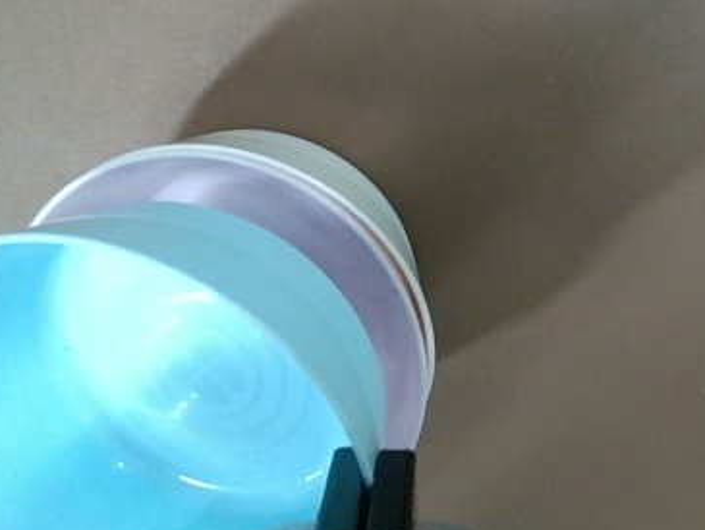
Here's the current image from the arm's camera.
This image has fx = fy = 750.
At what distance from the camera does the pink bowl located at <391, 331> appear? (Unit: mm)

Roughly 216 millimetres.

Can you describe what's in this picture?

A black gripper is at the rim of a light blue bowl, which sits over a pale purple bowl and what looks like another pale one beneath, on a plain brown surface with a dark shadow to the right.

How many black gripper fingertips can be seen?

Two black fingertips are visible.

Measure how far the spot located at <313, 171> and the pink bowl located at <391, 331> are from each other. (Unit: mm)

Roughly 51 millimetres.

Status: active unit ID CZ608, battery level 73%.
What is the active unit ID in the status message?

The unit ID is CZ608.

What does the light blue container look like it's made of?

It looks like it's made of smooth plastic.

